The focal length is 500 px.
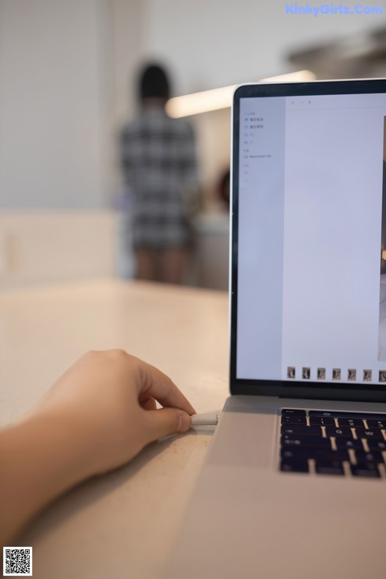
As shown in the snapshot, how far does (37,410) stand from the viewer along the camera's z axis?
0.33 metres

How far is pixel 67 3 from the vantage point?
10.3ft

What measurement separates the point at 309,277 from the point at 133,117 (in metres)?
3.10

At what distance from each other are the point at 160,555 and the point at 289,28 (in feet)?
9.73

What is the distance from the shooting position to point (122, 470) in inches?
13.8

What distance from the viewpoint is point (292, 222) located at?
439 millimetres

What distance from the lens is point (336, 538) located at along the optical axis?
0.26 metres

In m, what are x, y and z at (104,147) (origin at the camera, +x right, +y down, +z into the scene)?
(-0.60, -0.96, 3.39)

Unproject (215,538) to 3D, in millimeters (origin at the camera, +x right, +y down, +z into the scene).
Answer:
(12, 131, 264)

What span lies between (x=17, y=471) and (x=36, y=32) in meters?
3.42

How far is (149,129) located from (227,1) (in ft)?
3.55

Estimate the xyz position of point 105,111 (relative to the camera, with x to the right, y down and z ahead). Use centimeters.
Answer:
(-59, -119, 334)

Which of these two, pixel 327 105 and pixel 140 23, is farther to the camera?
pixel 140 23

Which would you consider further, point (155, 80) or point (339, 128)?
point (155, 80)

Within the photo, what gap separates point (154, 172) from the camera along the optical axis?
266 centimetres

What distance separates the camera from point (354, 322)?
17.1 inches

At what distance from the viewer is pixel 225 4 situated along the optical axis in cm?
301

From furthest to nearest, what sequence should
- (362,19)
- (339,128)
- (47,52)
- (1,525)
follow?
(47,52)
(362,19)
(339,128)
(1,525)

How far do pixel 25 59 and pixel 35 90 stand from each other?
0.62ft

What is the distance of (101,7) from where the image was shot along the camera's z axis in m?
3.21

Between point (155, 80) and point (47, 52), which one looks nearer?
point (155, 80)

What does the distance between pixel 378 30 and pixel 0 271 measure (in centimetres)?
199

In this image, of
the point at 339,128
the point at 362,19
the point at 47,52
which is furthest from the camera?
the point at 47,52
